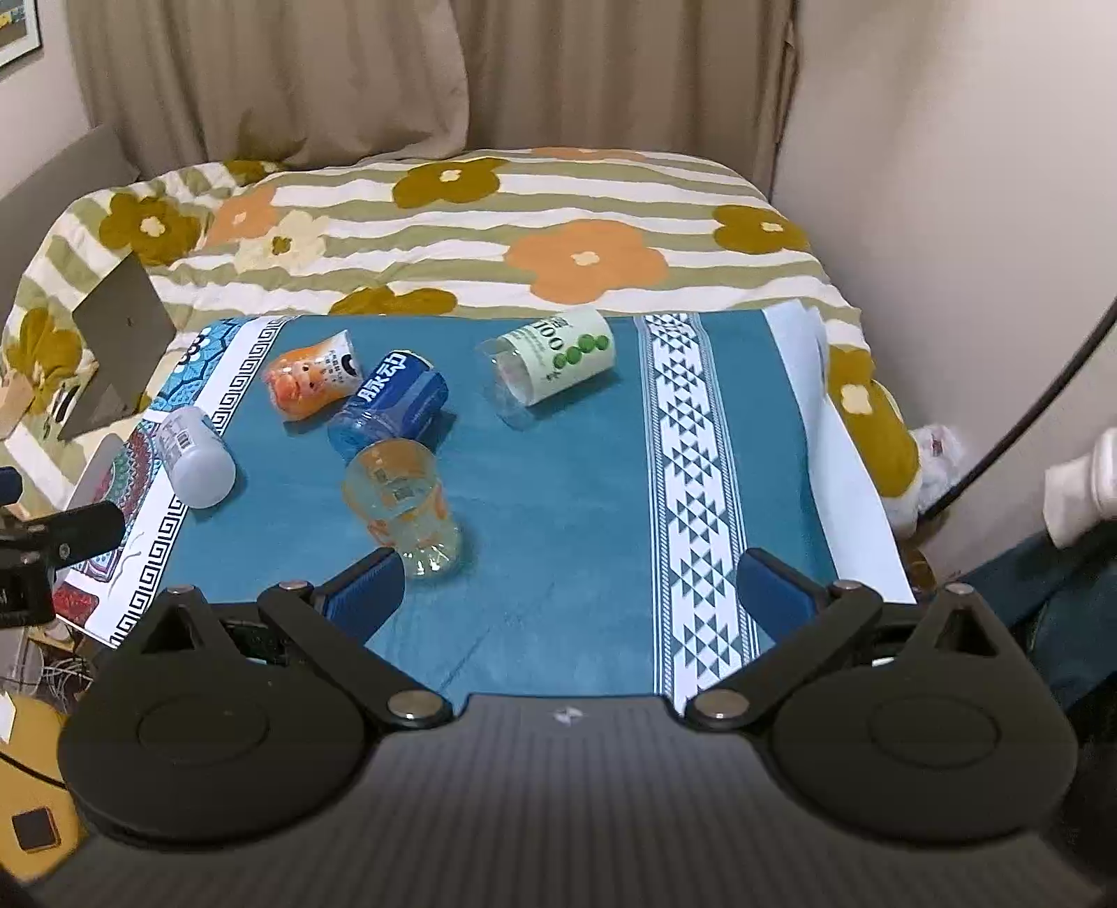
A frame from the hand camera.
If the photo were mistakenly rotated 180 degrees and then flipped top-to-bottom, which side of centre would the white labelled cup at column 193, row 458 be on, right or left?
Right

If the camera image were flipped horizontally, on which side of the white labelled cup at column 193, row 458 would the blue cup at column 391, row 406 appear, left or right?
Left

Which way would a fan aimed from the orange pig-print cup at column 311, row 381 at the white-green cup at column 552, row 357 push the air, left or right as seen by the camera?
Right

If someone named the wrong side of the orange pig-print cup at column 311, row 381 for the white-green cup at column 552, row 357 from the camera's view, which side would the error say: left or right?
Left

